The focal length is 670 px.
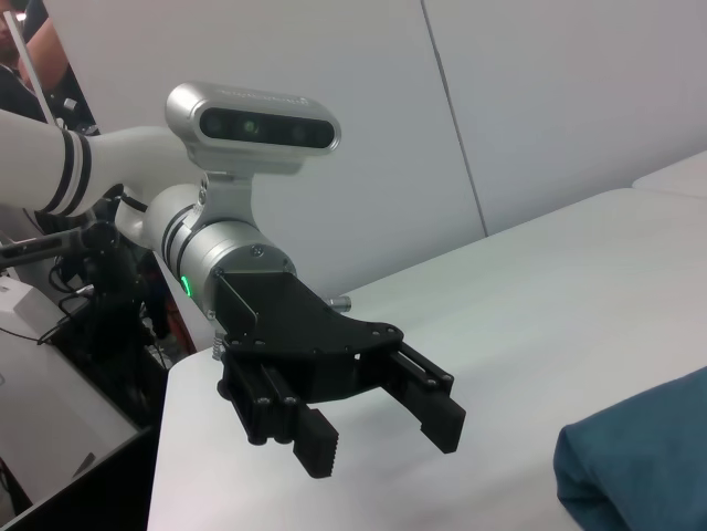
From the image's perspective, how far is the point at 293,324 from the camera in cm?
32.1

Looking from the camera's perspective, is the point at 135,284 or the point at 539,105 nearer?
the point at 539,105

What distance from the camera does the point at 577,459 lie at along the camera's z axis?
30.9 cm

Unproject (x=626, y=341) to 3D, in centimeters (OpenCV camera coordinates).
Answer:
(19.1, 5.2, 48.2)

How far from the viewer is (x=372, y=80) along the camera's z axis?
0.811 metres

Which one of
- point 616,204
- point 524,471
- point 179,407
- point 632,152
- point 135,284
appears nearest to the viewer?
point 524,471

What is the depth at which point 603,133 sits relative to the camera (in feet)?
2.890

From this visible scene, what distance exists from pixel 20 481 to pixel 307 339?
178.1cm

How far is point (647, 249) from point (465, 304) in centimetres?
17.5

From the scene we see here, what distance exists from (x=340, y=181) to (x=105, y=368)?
47.37 inches

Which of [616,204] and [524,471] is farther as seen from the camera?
[616,204]

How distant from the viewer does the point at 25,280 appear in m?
1.993

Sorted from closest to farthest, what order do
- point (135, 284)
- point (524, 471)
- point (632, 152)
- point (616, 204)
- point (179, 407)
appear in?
point (524, 471), point (179, 407), point (616, 204), point (632, 152), point (135, 284)

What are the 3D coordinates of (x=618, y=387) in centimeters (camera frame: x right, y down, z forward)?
(16.5, 7.6, 43.0)

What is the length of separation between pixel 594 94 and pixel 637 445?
2.227 feet

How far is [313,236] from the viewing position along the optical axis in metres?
0.836

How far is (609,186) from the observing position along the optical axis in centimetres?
89.9

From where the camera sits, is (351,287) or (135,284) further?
(135,284)

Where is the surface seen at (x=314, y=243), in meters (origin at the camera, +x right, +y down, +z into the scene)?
(-0.057, -0.030, 0.838)

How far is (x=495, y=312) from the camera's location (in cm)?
60.8

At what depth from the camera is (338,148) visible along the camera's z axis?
2.683ft

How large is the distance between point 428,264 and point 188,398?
0.323 metres

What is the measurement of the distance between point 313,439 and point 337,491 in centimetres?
18.3
